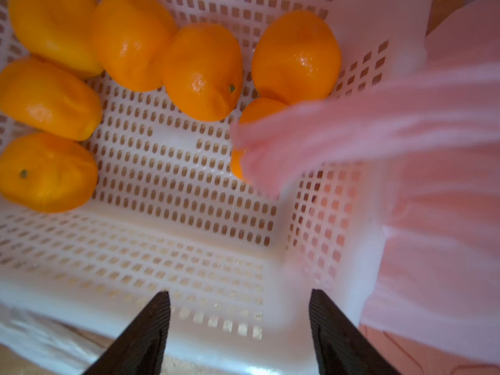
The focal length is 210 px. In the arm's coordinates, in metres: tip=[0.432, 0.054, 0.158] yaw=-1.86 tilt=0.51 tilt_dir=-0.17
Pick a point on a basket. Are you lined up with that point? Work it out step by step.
Basket: pixel (174, 233)
Where the gripper would land: (250, 238)
Offset right in the picture ≈ -0.083 m
Offset up in the picture ≈ 0.005 m
Picture right, in the arm's axes = (cos(yaw), sin(yaw)) = (cos(-1.86), sin(-1.86)) = (-0.285, -0.958)
Picture up, in the arm's axes = (-sin(yaw), cos(yaw)) = (0.958, -0.285)
Move = offset right × picture right + offset up × picture up = -0.083 × (-0.285, -0.958) + 0.005 × (0.958, -0.285) = (0.028, 0.078) m
Goal = tip + move = (0.432, 0.054) + (0.028, 0.078) = (0.460, 0.132) m
Length of the move = √(0.028² + 0.078²) = 0.083 m
Lined up (within 0.02 m)? 0.083 ≥ 0.02, so no
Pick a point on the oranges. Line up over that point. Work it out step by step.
Oranges: pixel (203, 71)
Where the gripper would land: (250, 238)
Offset right in the picture ≈ -0.036 m
Offset up in the picture ≈ 0.133 m
Picture right, in the arm's axes = (cos(yaw), sin(yaw)) = (cos(-1.86), sin(-1.86)) = (-0.285, -0.958)
Picture up, in the arm's axes = (-sin(yaw), cos(yaw)) = (0.958, -0.285)
Move = offset right × picture right + offset up × picture up = -0.036 × (-0.285, -0.958) + 0.133 × (0.958, -0.285) = (0.138, -0.003) m
Goal = tip + move = (0.432, 0.054) + (0.138, -0.003) = (0.570, 0.051) m
Length of the move = √(0.138² + (-0.003)²) = 0.138 m
Lined up before the move (within 0.02 m)? 0.138 ≥ 0.02, so no
